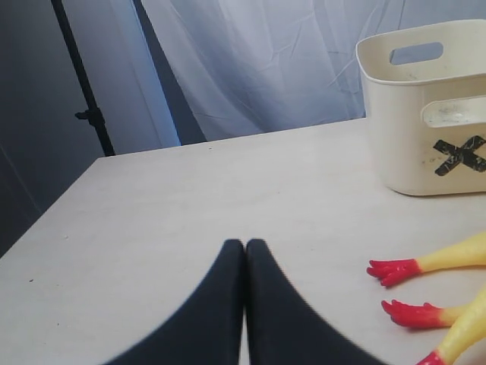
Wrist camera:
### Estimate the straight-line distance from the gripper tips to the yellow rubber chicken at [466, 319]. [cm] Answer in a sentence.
Measured at the fingertips, my distance to the yellow rubber chicken at [466, 319] is 21.9 cm.

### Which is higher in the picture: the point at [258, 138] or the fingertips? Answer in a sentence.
In the picture, the point at [258, 138] appears higher than the fingertips.

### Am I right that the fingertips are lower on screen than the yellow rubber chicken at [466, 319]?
No.

